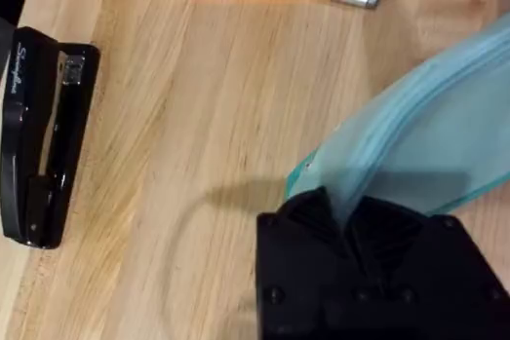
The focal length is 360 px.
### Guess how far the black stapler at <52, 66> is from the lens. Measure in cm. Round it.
Roughly 29 cm.

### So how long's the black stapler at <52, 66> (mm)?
166 mm, roughly.

